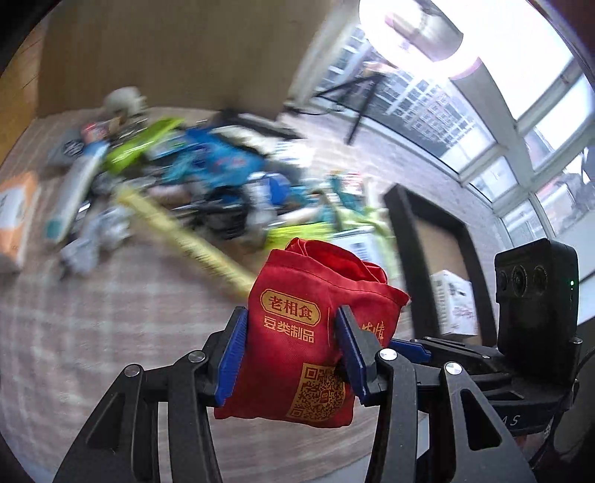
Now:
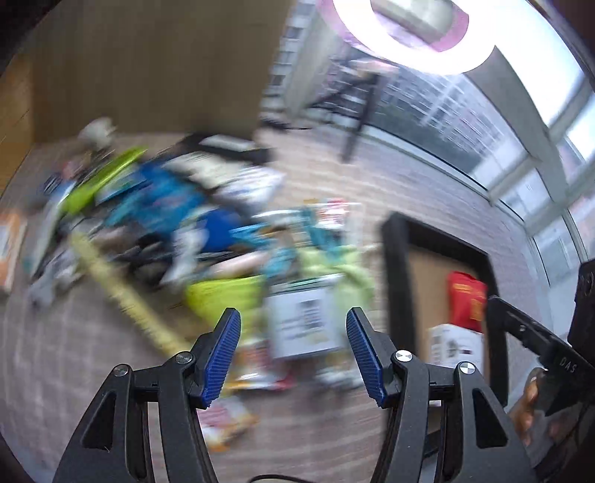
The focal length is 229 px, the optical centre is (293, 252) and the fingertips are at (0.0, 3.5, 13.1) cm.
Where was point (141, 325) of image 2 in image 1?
[221, 271]
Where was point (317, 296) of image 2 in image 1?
[362, 240]
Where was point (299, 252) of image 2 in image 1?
[336, 210]
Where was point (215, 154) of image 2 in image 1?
[252, 128]
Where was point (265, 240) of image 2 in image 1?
[313, 199]
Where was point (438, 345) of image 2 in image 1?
[441, 287]
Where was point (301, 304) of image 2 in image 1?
[353, 245]
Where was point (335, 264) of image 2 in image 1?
[365, 219]
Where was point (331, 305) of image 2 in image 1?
[372, 247]
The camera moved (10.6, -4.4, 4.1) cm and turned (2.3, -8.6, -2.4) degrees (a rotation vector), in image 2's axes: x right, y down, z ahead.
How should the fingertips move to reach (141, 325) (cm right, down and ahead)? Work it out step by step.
In image 1: (221, 271)
Lens distortion: too large to triangulate
Depth by eye ≈ 17.4 cm
Right of the camera ≈ -14.4 cm
Down from the camera ≈ 6.9 cm
From the fingertips = (right, down, depth) - fingertips = (-14.4, 6.9, 17.4) - (0.0, 3.5, 13.1) = (-14.4, 3.4, 4.3) cm
Is that point where the fingertips would close? no
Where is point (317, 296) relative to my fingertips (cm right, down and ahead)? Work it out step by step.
In image 1: (362, 240)
Lens distortion: small
Corrected for the turn = (362, 240) rotated by (-2.3, 8.6, 2.4) degrees = (402, 253)
Disparity in x = 402 - 317 = 85 px
Pixels from centre = 402 - 293 = 109 px
Depth = (focal length * move right - pixels from centre * move ahead) / disparity = (229 * 10.6 - 109 * 4.1) / 85 = (2427.4 - 446.9) / 85 = 1980.5 / 85 = 23.3 cm
Right of the camera = (x - centre x) * depth / focal length = (317 - 293) * 23.3 / 229 = 2.4 cm
Down from the camera = (y - centre y) * depth / focal length = (296 - 252) * 23.3 / 229 = 4.5 cm
From the fingertips = (right, down, depth) - fingertips = (2.4, 4.5, 23.3) - (0.0, 3.5, 13.1) = (2.4, 1.0, 10.2) cm
Is that point where the fingertips would close? no
